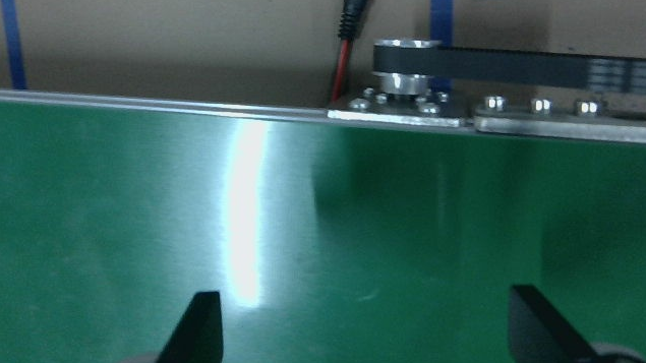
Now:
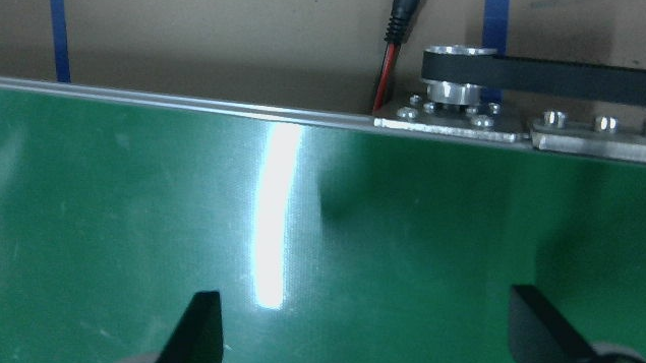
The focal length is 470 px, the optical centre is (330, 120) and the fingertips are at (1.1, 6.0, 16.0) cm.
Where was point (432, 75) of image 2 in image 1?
[383, 68]
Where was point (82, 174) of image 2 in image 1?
[47, 181]
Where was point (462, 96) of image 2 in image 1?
[412, 86]
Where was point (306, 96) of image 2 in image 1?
[264, 92]
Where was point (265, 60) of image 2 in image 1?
[223, 60]
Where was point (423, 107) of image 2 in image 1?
[376, 98]
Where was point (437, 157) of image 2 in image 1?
[389, 144]
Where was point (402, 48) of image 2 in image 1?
[355, 43]
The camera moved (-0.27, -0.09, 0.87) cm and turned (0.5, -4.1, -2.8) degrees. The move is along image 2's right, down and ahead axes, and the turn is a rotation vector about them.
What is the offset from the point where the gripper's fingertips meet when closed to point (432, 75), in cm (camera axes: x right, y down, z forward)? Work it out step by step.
In image 1: (383, 68)
Lens distortion: small
With the camera's turn undone = (383, 68) rotated by (-0.5, 4.1, 2.8) degrees = (420, 75)
Shift in x = 420 - 432 = -12 px
Pixels from centre = 420 - 330 = 90 px
Depth = (focal length × move right - pixels from centre × move ahead) / shift = (470 × (-0.27) - 90 × 0.87) / (-12) = (-126.9 - 78.3) / (-12) = -205.2 / (-12) = 17.1 cm
Right of the camera = (x - centre x) × depth / focal length = (432 - 330) × 17.1 / 470 = 3.7 cm
Down from the camera = (y - centre y) × depth / focal length = (75 - 120) × 17.1 / 470 = -1.6 cm
From the fingertips = (right, down, depth) - fingertips = (3.7, -1.6, 17.1) - (1.1, 6.0, 16.0) = (2.6, -7.6, 1.1) cm
Would the fingertips close on that exact spot? no
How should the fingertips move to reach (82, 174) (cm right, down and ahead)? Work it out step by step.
In image 1: (47, 181)
Lens distortion: small
With the camera's turn undone = (47, 181) rotated by (-0.5, 4.1, 2.8) degrees = (88, 170)
Shift in x = 88 - 82 = 6 px, too small to triangulate
Depth ≈ 20.2 cm
Right of the camera = (x - centre x) × depth / focal length = (82 - 330) × 20.2 / 470 = -10.7 cm
Down from the camera = (y - centre y) × depth / focal length = (174 - 120) × 20.2 / 470 = 2.3 cm
From the fingertips = (right, down, depth) - fingertips = (-10.7, 2.3, 20.2) - (1.1, 6.0, 16.0) = (-11.8, -3.7, 4.2) cm
Would the fingertips close on that exact spot? no
